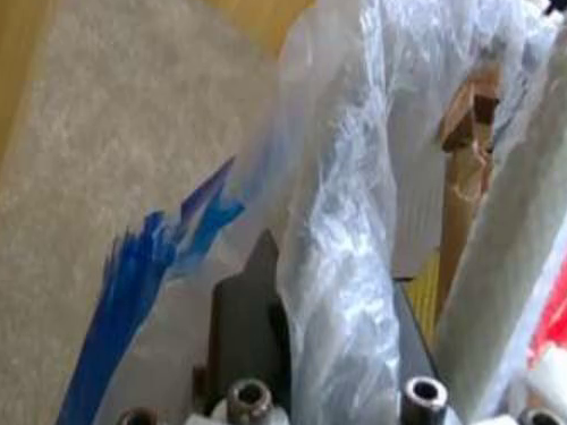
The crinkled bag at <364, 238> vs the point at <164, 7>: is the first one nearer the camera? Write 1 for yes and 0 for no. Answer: 1
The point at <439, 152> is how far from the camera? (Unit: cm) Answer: It's about 19 cm away.
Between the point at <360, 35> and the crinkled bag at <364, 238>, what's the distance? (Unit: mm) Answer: Around 37 mm.
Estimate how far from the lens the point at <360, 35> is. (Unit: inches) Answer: Roughly 5 in.
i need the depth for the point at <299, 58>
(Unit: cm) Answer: Estimated at 14 cm.
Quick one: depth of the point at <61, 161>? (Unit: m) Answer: I'd estimate 0.65 m.
